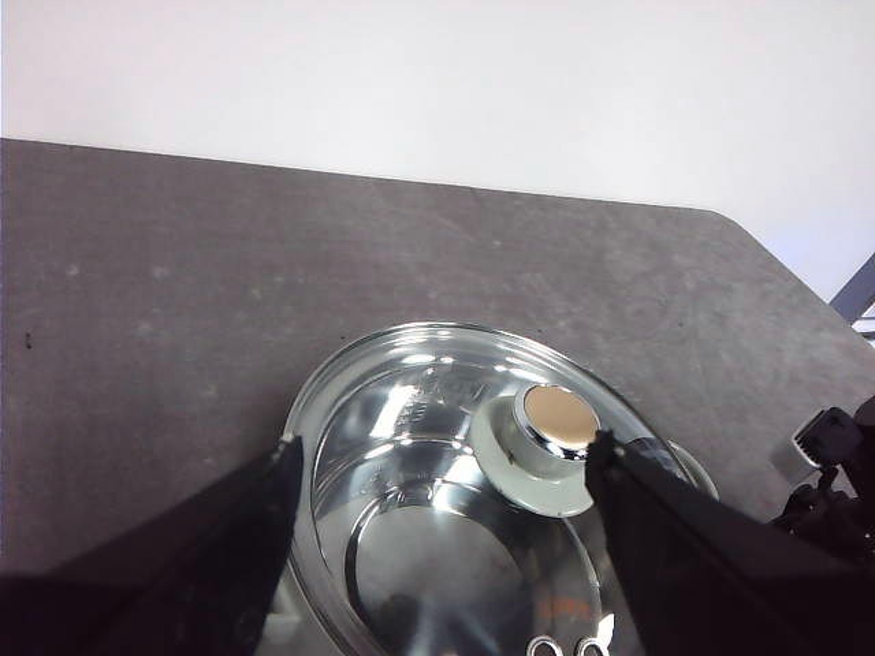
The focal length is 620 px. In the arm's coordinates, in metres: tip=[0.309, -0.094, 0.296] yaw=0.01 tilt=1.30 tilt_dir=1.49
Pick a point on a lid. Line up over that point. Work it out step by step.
Lid: at (424, 554)
Spot straight below the gripper: below the image
Offset right in the image ~ 0.071 m
Offset up in the image ~ 0.156 m
Image right, in the arm's axes = (cos(yaw), sin(yaw)) = (cos(0.01), sin(0.01)) = (1.000, 0.010)
Image up, in the arm's axes = (-sin(yaw), cos(yaw)) = (-0.010, 1.000)
Move = offset right * image right + offset up * image up = 0.071 * (1.000, 0.010) + 0.156 * (-0.010, 1.000) = (0.069, 0.157) m
New position = tip + move = (0.309, -0.094) + (0.069, 0.157) = (0.378, 0.063) m
Distance to move = sqrt(0.069**2 + 0.157**2) = 0.171 m
Lined up already (within 0.02 m)? 0.171 >= 0.02, so no
